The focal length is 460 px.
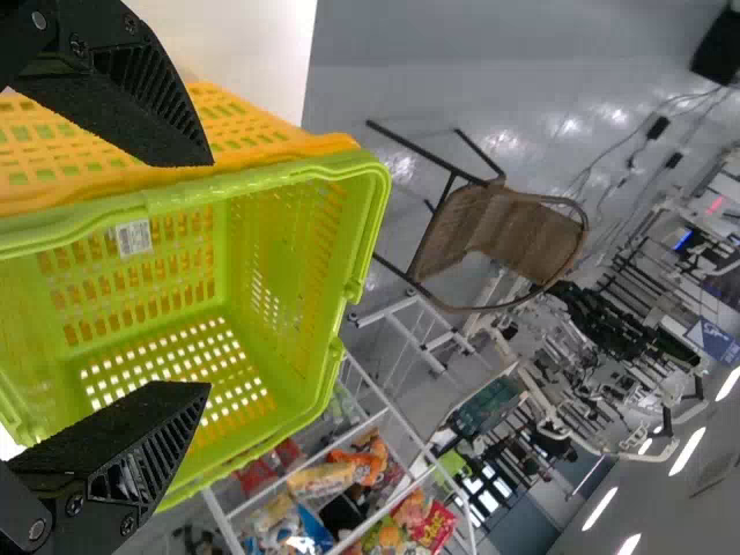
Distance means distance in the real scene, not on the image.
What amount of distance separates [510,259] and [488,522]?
878.7cm

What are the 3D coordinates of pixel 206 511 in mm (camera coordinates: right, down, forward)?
(-1095, 1607, 3031)

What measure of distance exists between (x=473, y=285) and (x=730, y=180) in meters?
6.643

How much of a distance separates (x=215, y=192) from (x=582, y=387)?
3.782m

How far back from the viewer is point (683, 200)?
6.662 m

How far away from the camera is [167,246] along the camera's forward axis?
486 mm

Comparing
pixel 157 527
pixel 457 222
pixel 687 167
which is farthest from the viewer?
pixel 687 167

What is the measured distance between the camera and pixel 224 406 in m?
0.504

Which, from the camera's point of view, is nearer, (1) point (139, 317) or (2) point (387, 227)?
(1) point (139, 317)

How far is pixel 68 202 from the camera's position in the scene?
0.690ft

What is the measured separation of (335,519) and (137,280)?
3454mm

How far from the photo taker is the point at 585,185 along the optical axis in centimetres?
368.7

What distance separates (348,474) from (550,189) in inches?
97.59

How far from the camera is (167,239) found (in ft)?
1.577

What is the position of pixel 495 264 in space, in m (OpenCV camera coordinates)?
(0.966, -0.068, 3.477)

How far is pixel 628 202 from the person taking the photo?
5.110 m

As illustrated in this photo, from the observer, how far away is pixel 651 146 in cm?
418.5

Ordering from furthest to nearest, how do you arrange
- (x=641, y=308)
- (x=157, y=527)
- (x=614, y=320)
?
(x=641, y=308), (x=614, y=320), (x=157, y=527)

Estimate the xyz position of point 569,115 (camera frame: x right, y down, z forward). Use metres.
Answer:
(1.163, -0.919, 2.619)

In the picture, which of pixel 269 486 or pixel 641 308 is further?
pixel 641 308

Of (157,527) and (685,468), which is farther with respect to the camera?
(685,468)

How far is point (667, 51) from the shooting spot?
2945mm

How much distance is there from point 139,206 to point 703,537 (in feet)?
19.426
